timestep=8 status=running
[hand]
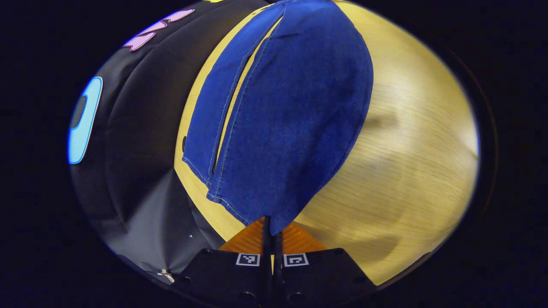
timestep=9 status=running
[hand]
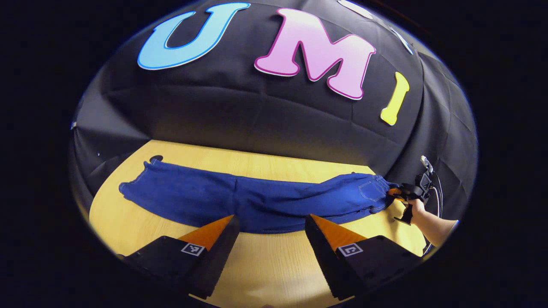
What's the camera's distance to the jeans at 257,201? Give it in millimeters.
332
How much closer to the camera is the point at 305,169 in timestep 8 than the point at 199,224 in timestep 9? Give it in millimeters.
120
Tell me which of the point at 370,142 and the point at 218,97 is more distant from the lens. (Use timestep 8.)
point at 218,97
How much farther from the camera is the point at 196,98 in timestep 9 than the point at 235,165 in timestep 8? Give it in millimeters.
143
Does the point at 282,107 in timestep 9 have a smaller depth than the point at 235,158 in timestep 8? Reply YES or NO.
NO.
